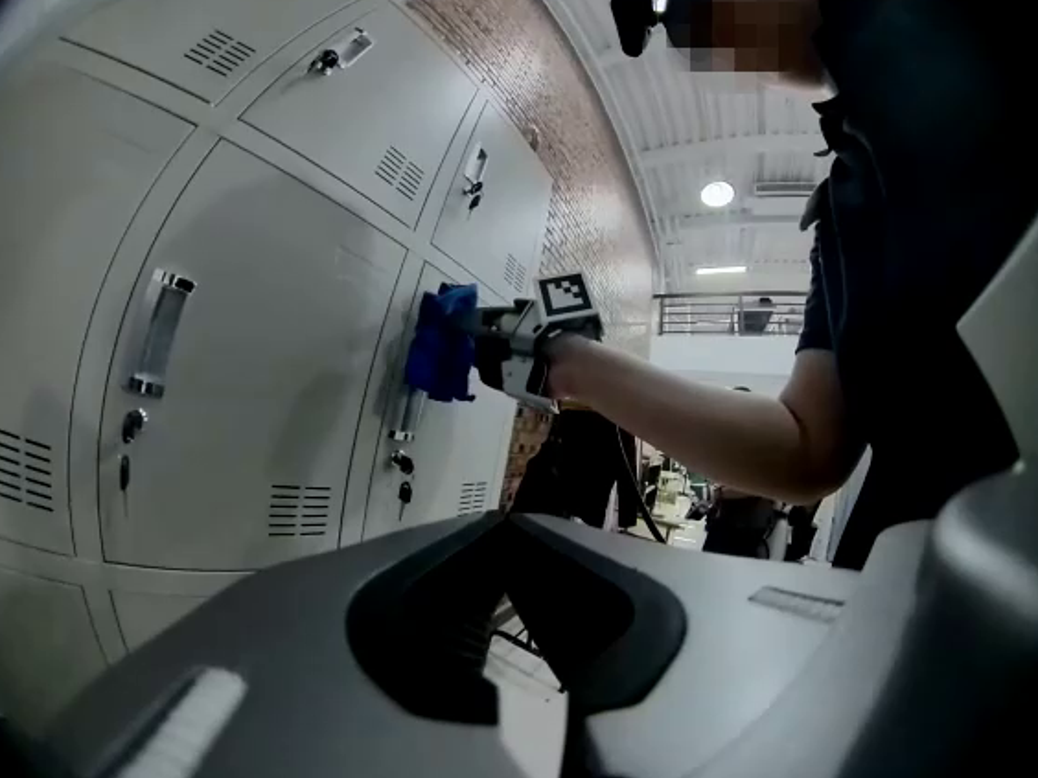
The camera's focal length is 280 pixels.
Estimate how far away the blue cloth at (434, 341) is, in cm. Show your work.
Real span ≈ 8.0 cm
Edges: (412, 341), (474, 343)
Span in the image = sqrt((474 - 412)^2 + (343 - 341)^2) = 62 px
Distance = focal length * real span / span in the image = 280 * 8.0 / 62 = 36.1 cm
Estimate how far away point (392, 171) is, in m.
0.31
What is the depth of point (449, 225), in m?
0.40
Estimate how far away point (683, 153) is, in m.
3.08
